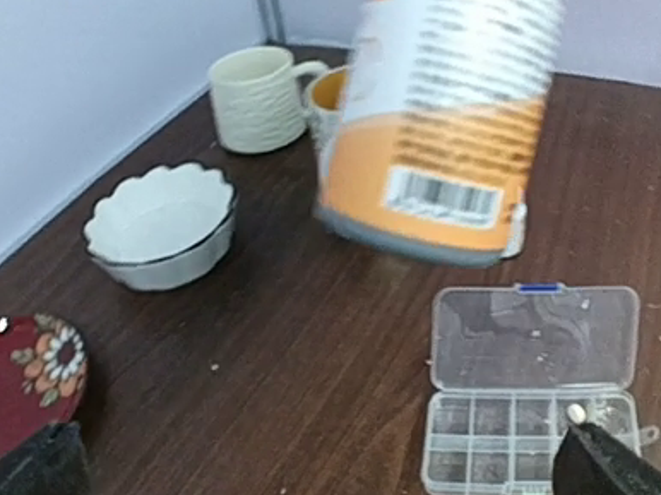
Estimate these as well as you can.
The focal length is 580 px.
<question>Which horizontal direction does the small red dish at <14, 379> take toward the hinged lid in this image, right or left?</question>
<answer>right</answer>
<question>what sideways direction should the white bowl at <161, 230> move in to be centred in the image horizontally?</question>
<answer>right</answer>
<question>Would moving the gripper ahead by 0.1m leave its fingertips short of the small red dish at <14, 379>?</question>
<answer>yes</answer>
<question>If the robot picked up the white bowl at <161, 230> and set it down at the hinged lid, would the object move farther from the camera or closer to the camera?</question>
<answer>closer</answer>
<question>To land on the white bowl at <161, 230>, should the hinged lid move up or down on screen?</question>
<answer>up</answer>
<question>Assuming the white bowl at <161, 230> stays put, should the small red dish at <14, 379> be carried down or up in the picture to reach it?</question>
<answer>up</answer>
